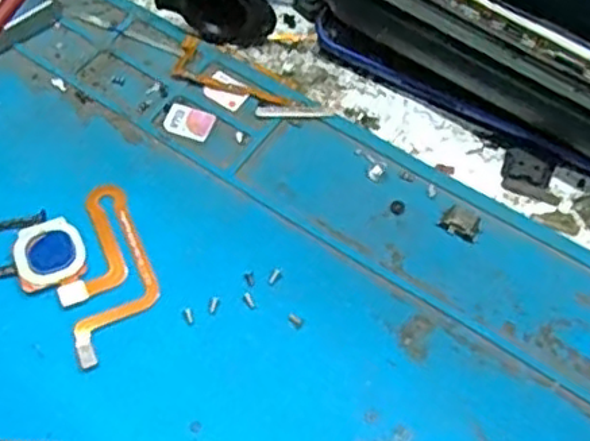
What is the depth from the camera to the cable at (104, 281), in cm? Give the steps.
Edges: (114, 185), (83, 370)
Physical size parallel to the image plane ≈ 4.4 cm
Size in pixels = √((114 − 83)² + (370 − 185)²) = 188 px
Focal length ≈ 780 px
Distance = focal length × physical size / size in pixels = 780 × 4.4 / 188 = 18.3 cm
